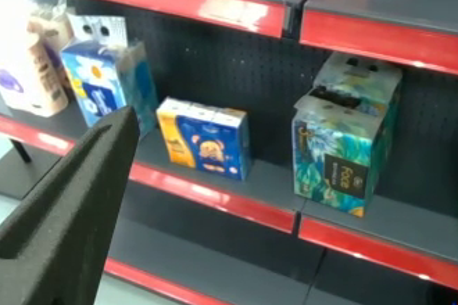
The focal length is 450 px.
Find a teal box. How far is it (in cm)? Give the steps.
Position in the image: (107, 70)
Endpoints: (76, 97), (151, 77)
Span in pixels = sqrt((151 - 76)^2 + (97 - 77)^2) = 78 px
Physical span ≈ 15.0 cm
Depth = focal length * physical span / span in pixels = 450 * 15.0 / 78 = 86.5 cm
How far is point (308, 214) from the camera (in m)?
0.799
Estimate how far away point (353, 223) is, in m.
0.783
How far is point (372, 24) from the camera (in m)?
0.510
